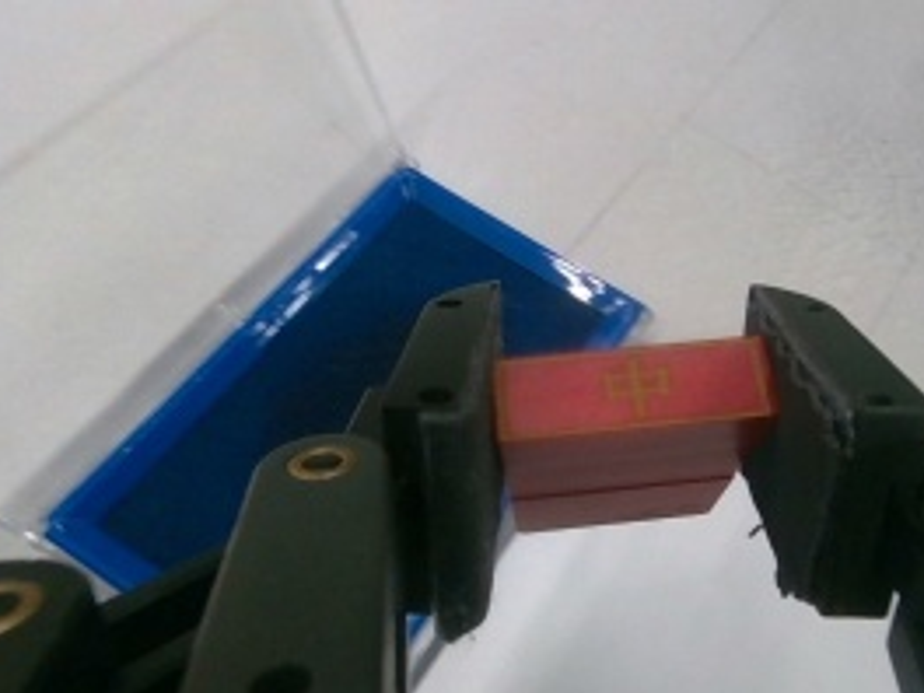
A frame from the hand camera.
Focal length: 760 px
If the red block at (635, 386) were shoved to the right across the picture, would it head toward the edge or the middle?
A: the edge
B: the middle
A
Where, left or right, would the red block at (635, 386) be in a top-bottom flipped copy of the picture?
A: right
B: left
A
